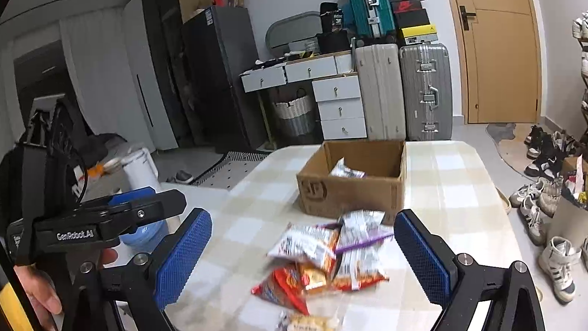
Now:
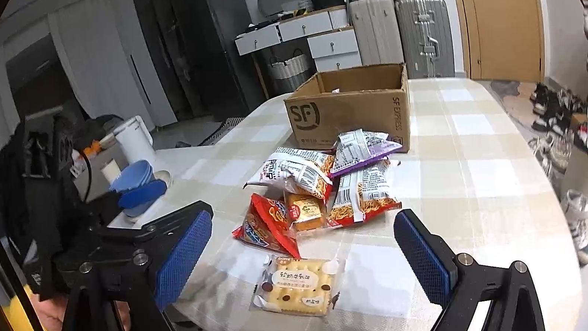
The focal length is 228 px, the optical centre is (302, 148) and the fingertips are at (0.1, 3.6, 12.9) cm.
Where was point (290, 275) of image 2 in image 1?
[301, 327]
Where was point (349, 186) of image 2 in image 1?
[350, 262]
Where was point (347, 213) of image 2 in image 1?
[346, 282]
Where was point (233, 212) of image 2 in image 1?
[249, 271]
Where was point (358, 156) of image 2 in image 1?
[358, 237]
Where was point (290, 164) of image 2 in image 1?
[304, 244]
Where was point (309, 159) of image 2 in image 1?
[318, 238]
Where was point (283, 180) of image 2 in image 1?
[297, 256]
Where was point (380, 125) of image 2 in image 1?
[378, 204]
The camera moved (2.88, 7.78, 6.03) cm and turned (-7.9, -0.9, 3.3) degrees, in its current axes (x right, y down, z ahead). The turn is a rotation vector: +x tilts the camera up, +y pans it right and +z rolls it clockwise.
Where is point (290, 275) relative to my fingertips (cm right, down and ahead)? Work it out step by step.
In image 1: (301, 327)
Lens distortion: too large to triangulate
Depth ≈ 22.4 cm
Right of the camera ≈ -1.4 cm
Down from the camera ≈ 14.0 cm
From the fingertips = (right, down, depth) - fingertips = (-1.4, 14.0, 22.4) - (0.1, 3.6, 12.9) = (-1.5, 10.4, 9.5) cm
Between the fingers? no
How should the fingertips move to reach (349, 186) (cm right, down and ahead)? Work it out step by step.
In image 1: (350, 262)
Lens distortion: too large to triangulate
Depth ≈ 26.6 cm
Right of the camera ≈ 5.6 cm
Down from the camera ≈ 4.6 cm
From the fingertips = (right, down, depth) - fingertips = (5.6, 4.6, 26.6) - (0.1, 3.6, 12.9) = (5.5, 1.0, 13.7) cm
Between the fingers? no
